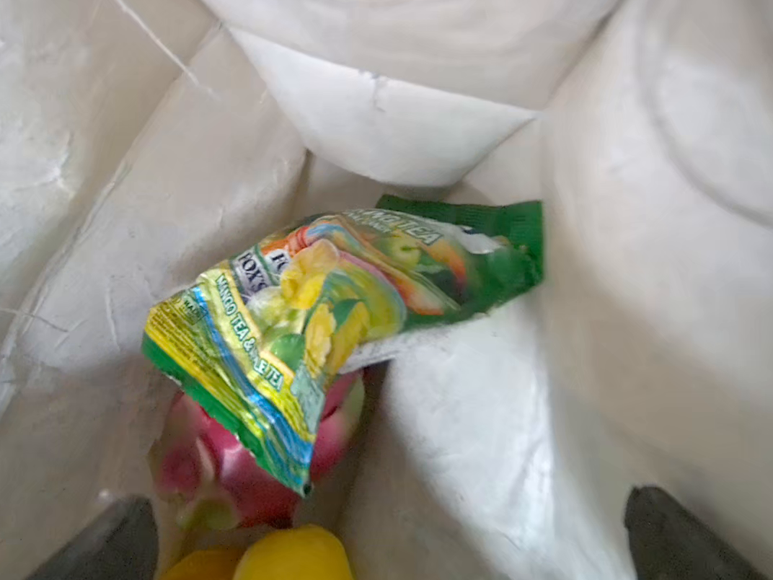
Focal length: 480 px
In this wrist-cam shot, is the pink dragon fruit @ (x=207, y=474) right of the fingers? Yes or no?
No.

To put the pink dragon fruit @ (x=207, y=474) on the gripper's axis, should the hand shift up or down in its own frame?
Shift down.

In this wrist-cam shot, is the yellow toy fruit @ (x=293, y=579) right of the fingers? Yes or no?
No.

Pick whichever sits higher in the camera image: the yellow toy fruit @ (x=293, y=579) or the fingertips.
The fingertips are higher in the camera image.

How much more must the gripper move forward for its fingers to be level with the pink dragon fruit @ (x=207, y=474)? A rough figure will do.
8 cm more.

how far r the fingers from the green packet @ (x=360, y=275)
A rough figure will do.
I'd put it at 9 cm.

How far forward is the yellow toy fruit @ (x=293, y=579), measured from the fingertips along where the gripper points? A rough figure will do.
Still 6 cm.

